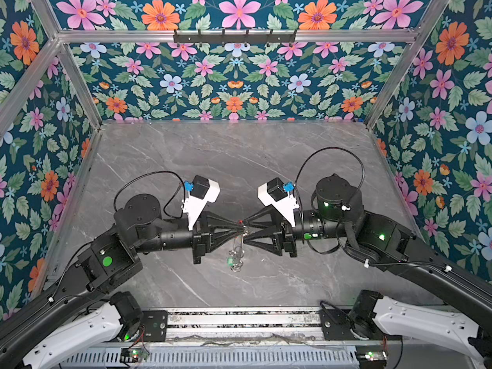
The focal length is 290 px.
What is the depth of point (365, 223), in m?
0.516
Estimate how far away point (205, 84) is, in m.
1.127
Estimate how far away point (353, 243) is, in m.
0.487
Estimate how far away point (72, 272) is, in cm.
46.2
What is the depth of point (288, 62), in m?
1.052
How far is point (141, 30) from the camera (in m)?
0.948
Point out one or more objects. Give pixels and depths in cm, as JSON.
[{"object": "aluminium base rail", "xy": [278, 338], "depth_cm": 73.7}, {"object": "black hook rail", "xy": [222, 37], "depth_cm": 94.1}]
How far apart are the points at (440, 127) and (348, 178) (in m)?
0.326
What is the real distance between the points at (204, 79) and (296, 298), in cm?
80.2
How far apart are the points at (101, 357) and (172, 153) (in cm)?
65.5
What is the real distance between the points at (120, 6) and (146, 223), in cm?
72.9
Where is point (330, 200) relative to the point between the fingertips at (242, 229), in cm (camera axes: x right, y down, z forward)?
14.0, -7.0, -8.0
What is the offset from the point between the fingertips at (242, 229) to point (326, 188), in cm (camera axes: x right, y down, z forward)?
14.1, -8.6, -5.9
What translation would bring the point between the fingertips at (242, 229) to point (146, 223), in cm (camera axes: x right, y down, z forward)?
-15.9, -3.9, -10.6
